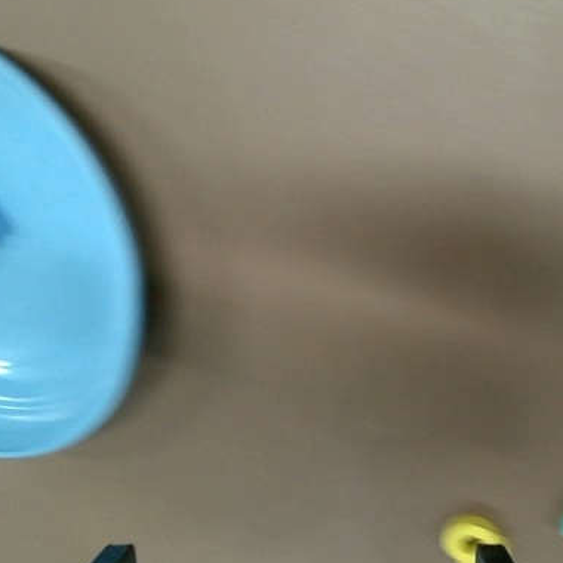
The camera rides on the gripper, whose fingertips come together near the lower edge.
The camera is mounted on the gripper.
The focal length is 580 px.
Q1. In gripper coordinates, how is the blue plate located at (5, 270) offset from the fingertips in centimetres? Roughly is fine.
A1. left by 15 cm / up by 9 cm / forward by 11 cm

